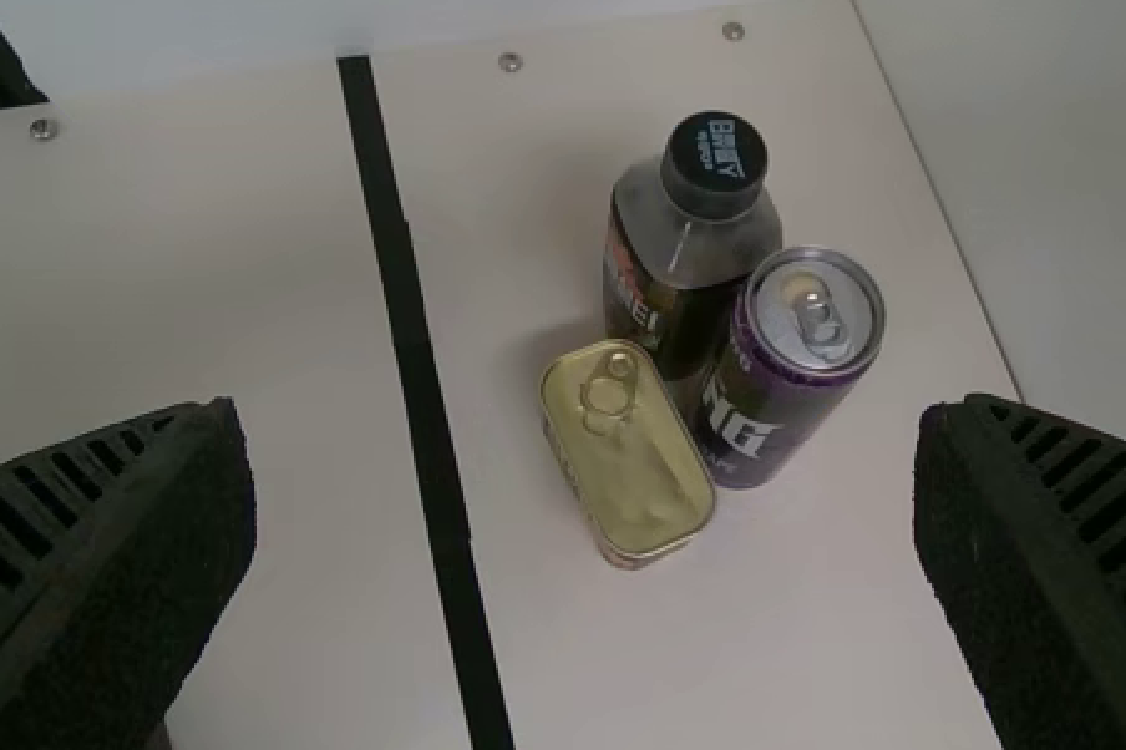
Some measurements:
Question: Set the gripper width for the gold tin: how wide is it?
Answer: 5.9 cm.

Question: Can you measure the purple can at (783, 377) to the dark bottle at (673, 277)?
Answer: 6.9 cm.

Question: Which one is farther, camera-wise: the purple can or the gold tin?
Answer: The gold tin.

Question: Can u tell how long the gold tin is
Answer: 10.3 cm.

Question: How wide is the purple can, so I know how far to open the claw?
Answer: 5.4 cm.

